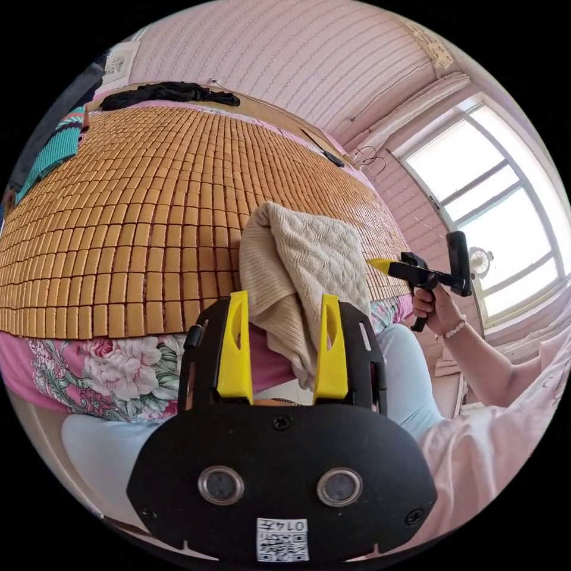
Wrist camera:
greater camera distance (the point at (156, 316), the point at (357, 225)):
The point at (357, 225)
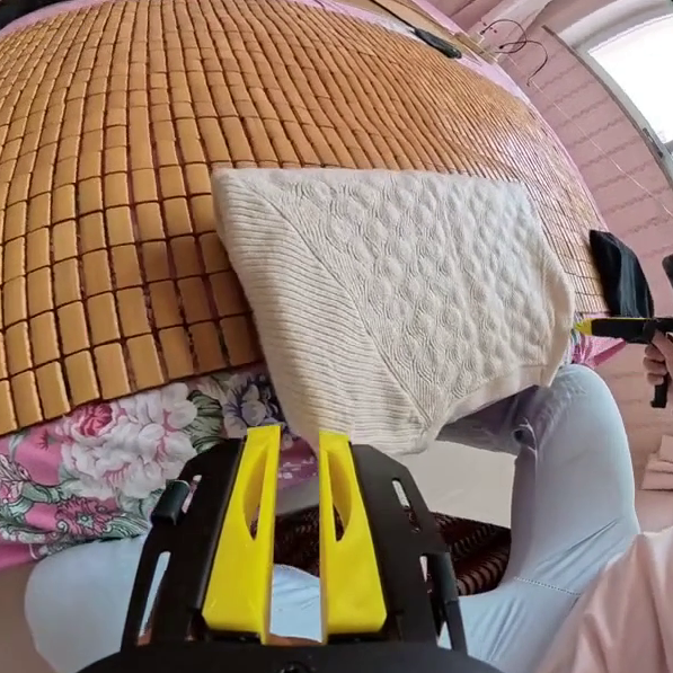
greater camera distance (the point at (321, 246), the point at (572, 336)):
The point at (572, 336)
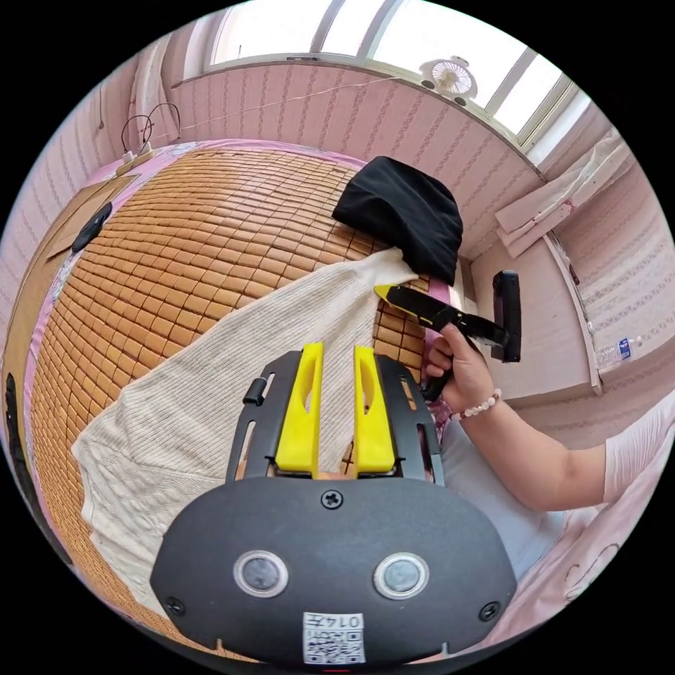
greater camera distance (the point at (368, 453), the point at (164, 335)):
The point at (164, 335)
